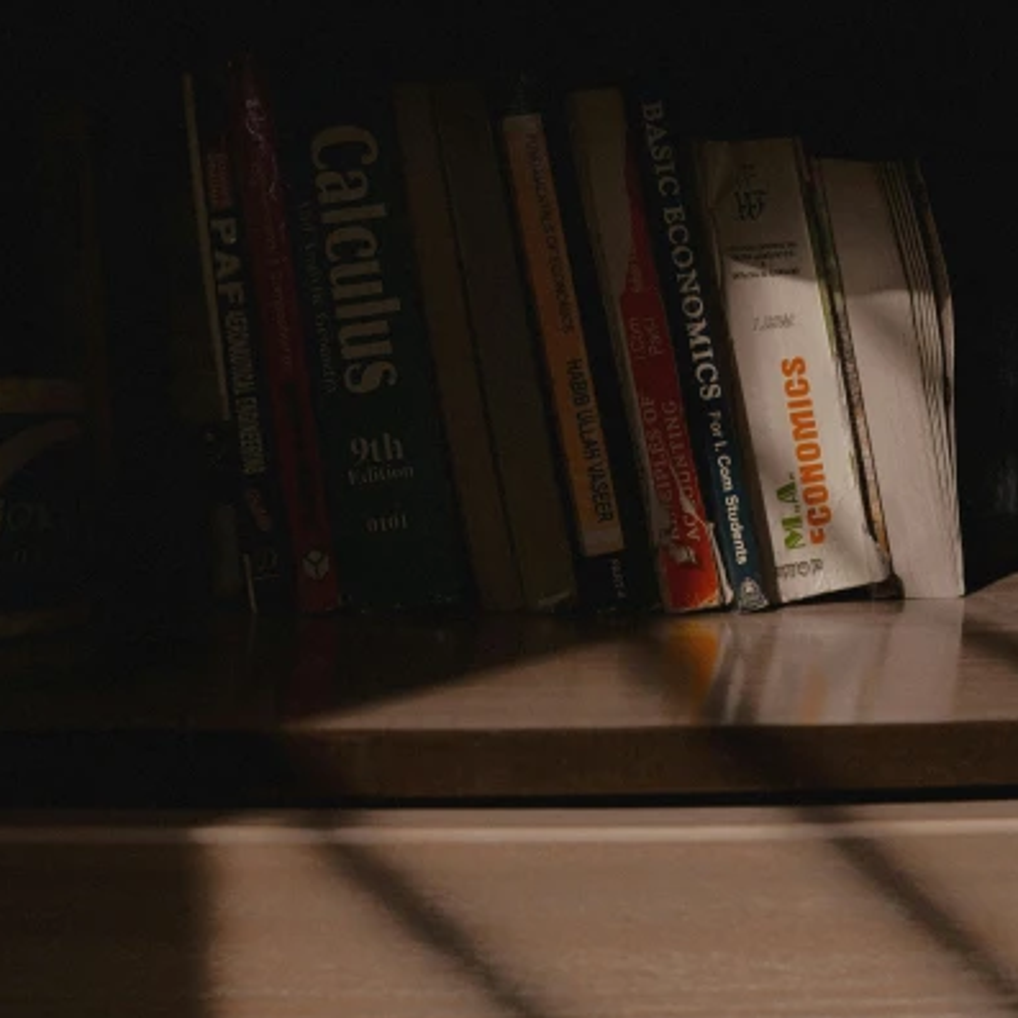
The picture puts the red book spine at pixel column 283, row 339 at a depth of 65.0 cm.
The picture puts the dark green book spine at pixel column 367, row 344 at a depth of 64.8 cm.
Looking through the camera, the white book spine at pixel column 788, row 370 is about 64.5 cm away.
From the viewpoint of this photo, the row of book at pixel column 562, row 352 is 64.7 cm away.
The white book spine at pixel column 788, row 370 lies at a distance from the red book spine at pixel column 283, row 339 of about 22.9 cm.
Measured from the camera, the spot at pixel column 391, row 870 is 44.4 cm away.
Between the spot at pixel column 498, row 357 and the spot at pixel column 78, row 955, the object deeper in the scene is the spot at pixel column 498, row 357.
